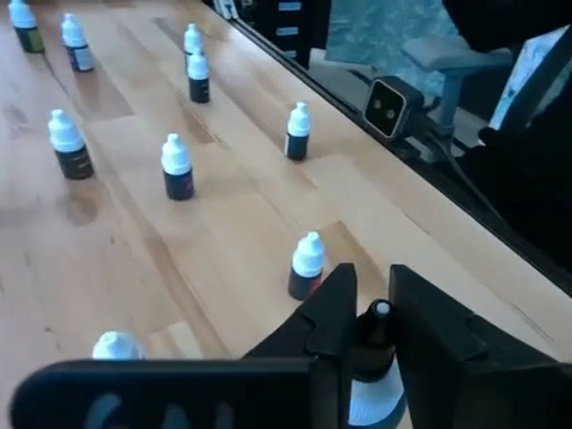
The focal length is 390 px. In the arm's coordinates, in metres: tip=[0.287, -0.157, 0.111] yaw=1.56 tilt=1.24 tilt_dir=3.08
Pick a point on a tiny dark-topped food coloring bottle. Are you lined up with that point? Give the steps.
Tiny dark-topped food coloring bottle: at (373, 358)
Going straight down, the gripper lands: below the image
Gap right in the image ≈ -0.002 m
Gap up in the image ≈ -0.019 m (measured parallel to the ground, though from here the point appears above the landing spot)
Image right, in the arm's axes = (cos(yaw), sin(yaw)) = (cos(1.56), sin(1.56)) = (0.011, 1.000)
Image up, in the arm's axes = (-sin(yaw), cos(yaw)) = (-1.000, 0.011)
Move = gap right · image right + gap up · image up = -0.002 · (0.011, 1.000) + (-0.019) · (-1.000, 0.011) = (0.019, -0.002) m
Goal = tip + move = (0.287, -0.157) + (0.019, -0.002) = (0.306, -0.159) m
Distance to move = √(0.019² + (-0.002)²) = 0.019 m
Lined up (within 0.02 m)? 0.019 < 0.02, so yes
